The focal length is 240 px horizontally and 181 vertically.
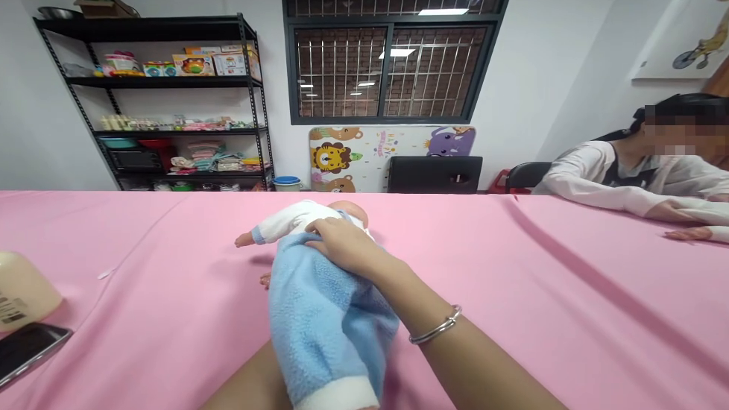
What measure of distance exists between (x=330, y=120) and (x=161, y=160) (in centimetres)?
170.2

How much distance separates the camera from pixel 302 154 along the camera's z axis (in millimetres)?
2178

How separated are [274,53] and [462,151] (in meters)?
2.13

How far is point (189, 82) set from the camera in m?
1.63

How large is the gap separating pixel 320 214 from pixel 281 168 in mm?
2087

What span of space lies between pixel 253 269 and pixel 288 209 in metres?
0.17

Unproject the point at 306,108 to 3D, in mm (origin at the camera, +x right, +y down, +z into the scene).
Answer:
(-729, -1621, 2891)

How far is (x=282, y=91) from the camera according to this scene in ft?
6.27

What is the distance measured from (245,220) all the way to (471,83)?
265.5cm

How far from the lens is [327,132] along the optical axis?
82.54 inches

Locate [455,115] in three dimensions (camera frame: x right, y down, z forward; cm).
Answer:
(89.8, -119.7, 257.0)

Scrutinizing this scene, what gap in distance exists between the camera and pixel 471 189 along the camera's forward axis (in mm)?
2830

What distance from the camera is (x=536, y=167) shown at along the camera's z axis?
5.114ft

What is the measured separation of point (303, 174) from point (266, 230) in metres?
2.01

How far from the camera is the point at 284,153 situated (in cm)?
221.9

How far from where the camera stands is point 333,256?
10.72 inches

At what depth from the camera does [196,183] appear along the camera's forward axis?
216.8 centimetres

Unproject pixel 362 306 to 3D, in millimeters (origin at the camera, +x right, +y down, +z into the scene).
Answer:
(-4, 151, 275)
